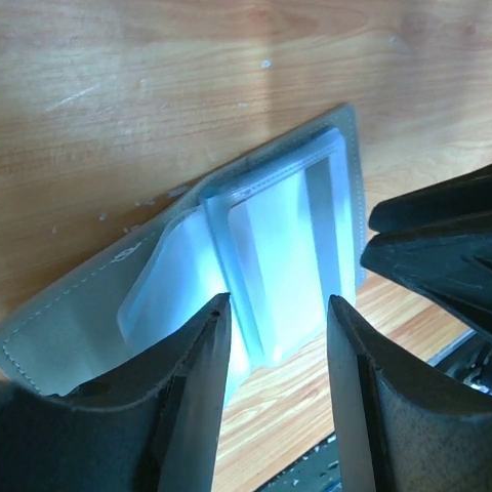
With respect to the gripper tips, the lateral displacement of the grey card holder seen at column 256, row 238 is 0.8cm left.
